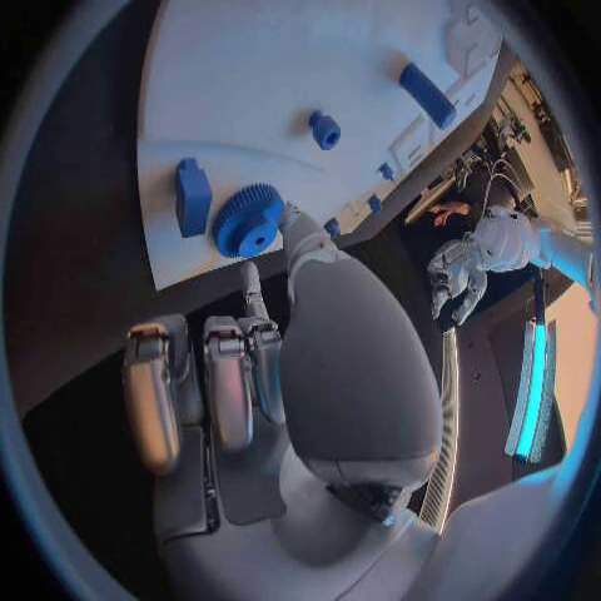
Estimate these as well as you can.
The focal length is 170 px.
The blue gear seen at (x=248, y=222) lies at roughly 0.110 m from the camera.
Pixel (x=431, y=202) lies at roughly 1.087 m from the camera.
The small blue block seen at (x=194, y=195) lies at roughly 0.058 m from the camera.
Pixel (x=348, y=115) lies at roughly 0.081 m from the camera.
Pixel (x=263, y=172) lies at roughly 0.096 m from the camera.
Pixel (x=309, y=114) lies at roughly 0.068 m from the camera.
